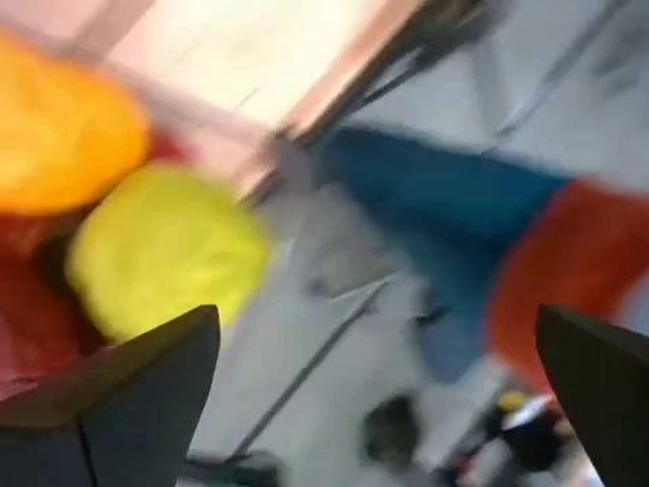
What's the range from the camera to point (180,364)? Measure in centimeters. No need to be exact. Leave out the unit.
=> 9
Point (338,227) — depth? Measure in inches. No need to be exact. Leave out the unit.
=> 63
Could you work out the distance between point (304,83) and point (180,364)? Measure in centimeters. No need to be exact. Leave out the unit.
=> 26
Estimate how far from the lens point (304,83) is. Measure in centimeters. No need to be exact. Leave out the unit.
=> 31
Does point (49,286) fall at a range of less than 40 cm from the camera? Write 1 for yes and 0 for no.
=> 1
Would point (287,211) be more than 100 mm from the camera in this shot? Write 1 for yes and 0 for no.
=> 1
